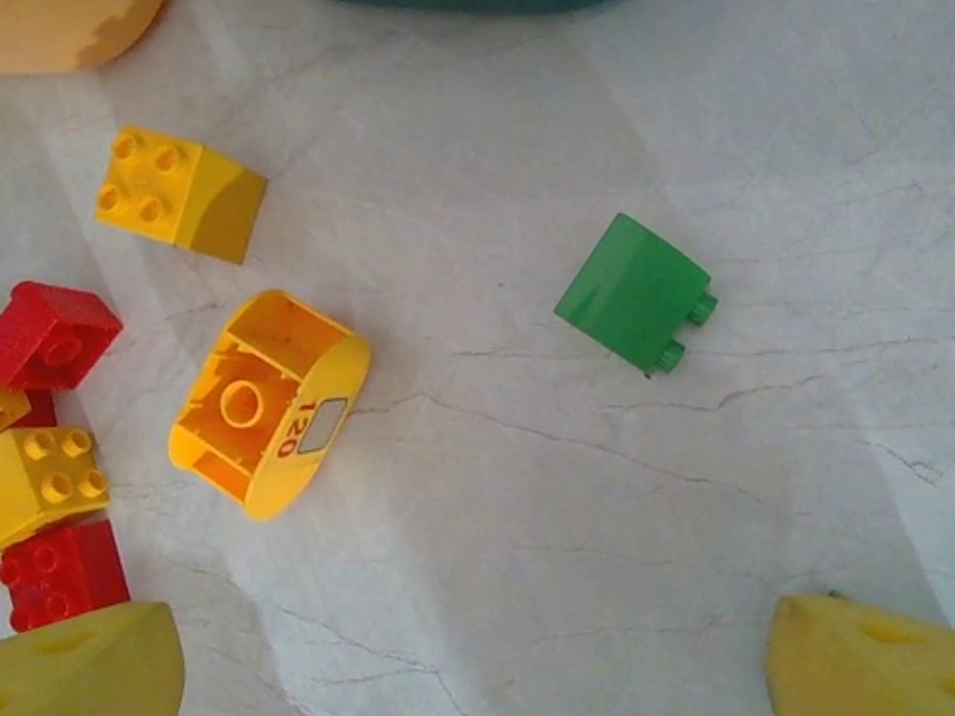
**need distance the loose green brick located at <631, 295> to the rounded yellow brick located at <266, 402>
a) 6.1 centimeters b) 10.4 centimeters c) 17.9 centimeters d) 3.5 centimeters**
b

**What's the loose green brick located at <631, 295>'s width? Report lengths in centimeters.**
3.2 centimeters.

